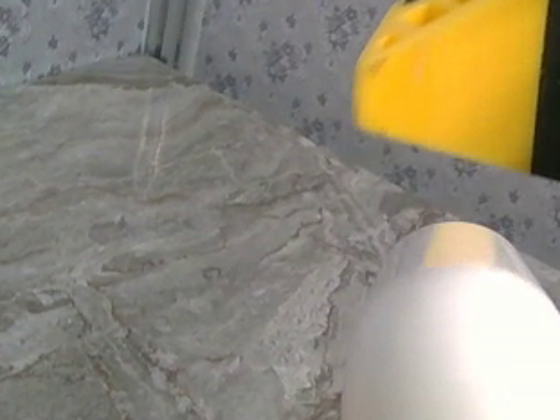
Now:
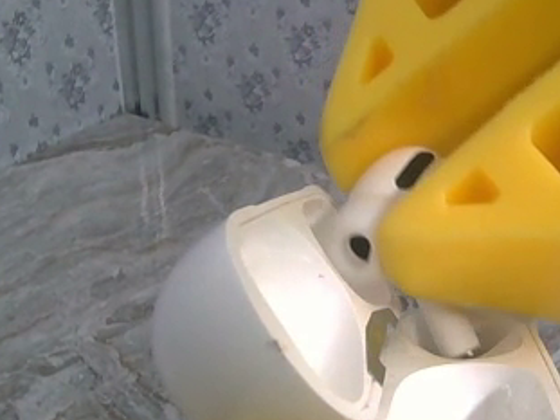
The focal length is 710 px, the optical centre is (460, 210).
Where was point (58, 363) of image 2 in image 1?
[47, 301]
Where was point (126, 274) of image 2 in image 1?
[128, 223]
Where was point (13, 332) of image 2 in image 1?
[4, 260]
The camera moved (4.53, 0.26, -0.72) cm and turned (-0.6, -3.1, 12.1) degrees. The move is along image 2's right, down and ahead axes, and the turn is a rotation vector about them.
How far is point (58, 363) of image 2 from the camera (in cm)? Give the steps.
Match in image 1: (47, 301)
Lens distortion: small
Corrected for the turn = (47, 301) rotated by (0.6, 3.1, -12.1) degrees = (124, 369)
Shift in x = 124 - 58 = 66 px
Pixels from centre = 124 - 460 = -336 px
Depth = (focal length * move right - pixels from centre * move ahead) / shift = (710 * 4.53 - (-336) * (-0.72)) / 66 = (3216.3 - 241.92) / 66 = 2974.38 / 66 = 45.1 cm
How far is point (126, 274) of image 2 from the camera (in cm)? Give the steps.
Match in image 1: (128, 223)
Lens distortion: small
Corrected for the turn = (128, 223) rotated by (0.6, 3.1, -12.1) degrees = (183, 279)
Shift in x = 183 - 126 = 57 px
Pixels from centre = 183 - 460 = -277 px
Depth = (focal length * move right - pixels from centre * move ahead) / shift = (710 * 4.53 - (-277) * (-0.72)) / 57 = (3216.3 - 199.44) / 57 = 3016.86 / 57 = 52.9 cm
